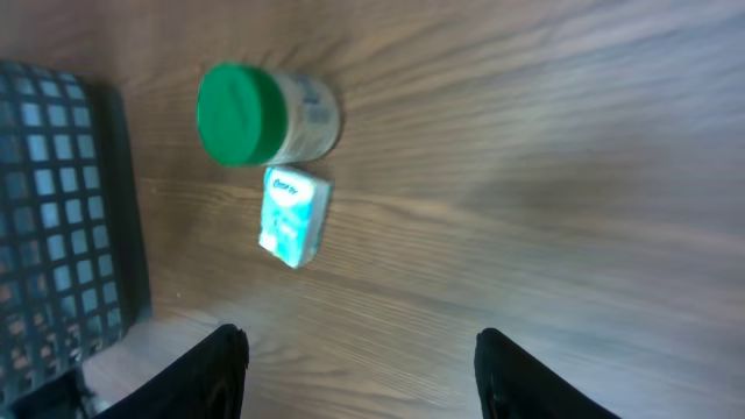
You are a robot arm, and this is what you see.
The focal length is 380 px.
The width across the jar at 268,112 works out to 5.8 cm.
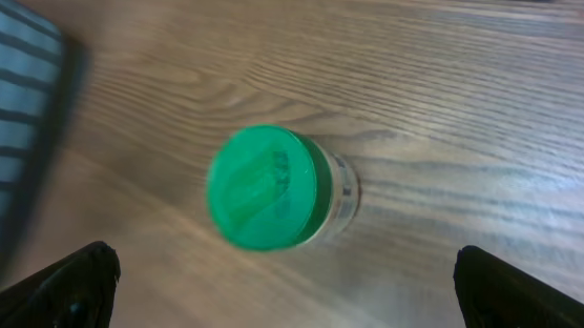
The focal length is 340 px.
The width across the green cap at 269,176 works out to 6.8 cm.
